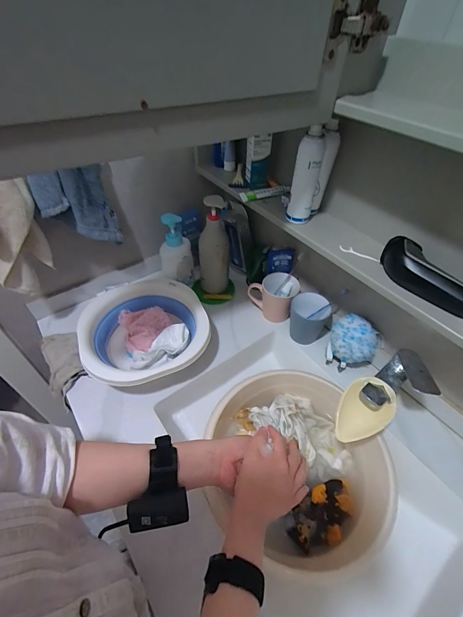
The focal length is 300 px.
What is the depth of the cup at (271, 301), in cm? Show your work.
Endpoints: (247, 291), (299, 291)
Actual size ~ 13.6 cm
Size in the image = 299 - 247 = 52 px
Distance from the camera = focal length * actual size / size in the image = 300 * 13.6 / 52 = 78.5 cm
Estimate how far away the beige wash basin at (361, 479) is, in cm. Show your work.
Endpoints: (303, 371), (303, 581)
Actual size ~ 40.2 cm
Size in the image = 581 - 371 = 210 px
Distance from the camera = focal length * actual size / size in the image = 300 * 40.2 / 210 = 57.4 cm
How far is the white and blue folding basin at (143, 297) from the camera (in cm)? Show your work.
Endpoints: (76, 332), (211, 332)
Actual size ~ 30.6 cm
Size in the image = 211 - 76 = 135 px
Distance from the camera = focal length * actual size / size in the image = 300 * 30.6 / 135 = 68.0 cm
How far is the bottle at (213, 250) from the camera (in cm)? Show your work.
Endpoints: (214, 195), (213, 294)
Actual size ~ 25.1 cm
Size in the image = sqrt((214 - 213)**2 + (294 - 195)**2) = 99 px
Distance from the camera = focal length * actual size / size in the image = 300 * 25.1 / 99 = 76.1 cm
